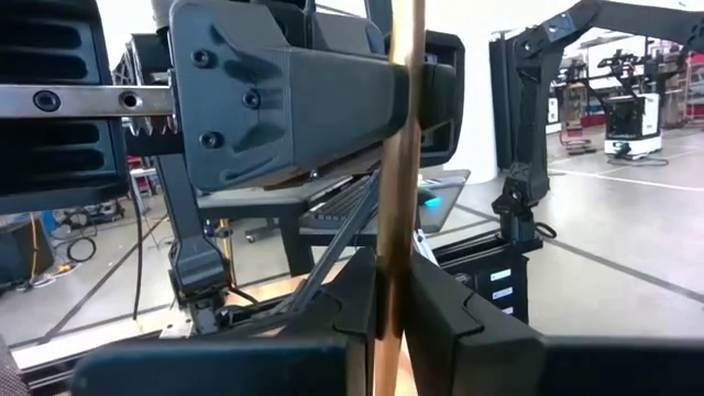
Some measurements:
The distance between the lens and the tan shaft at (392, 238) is 9 cm.
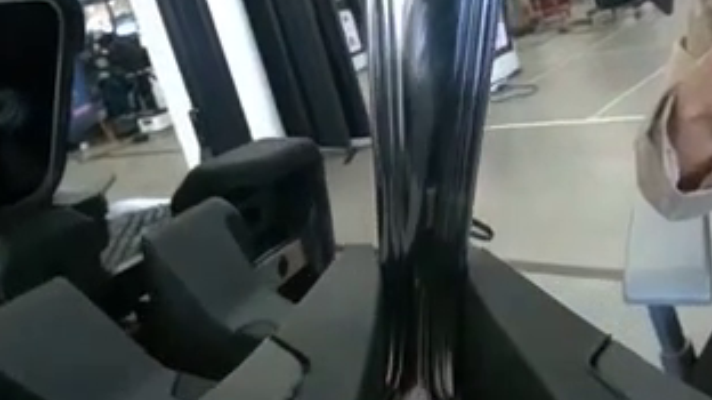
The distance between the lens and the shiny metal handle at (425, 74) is 9 cm.
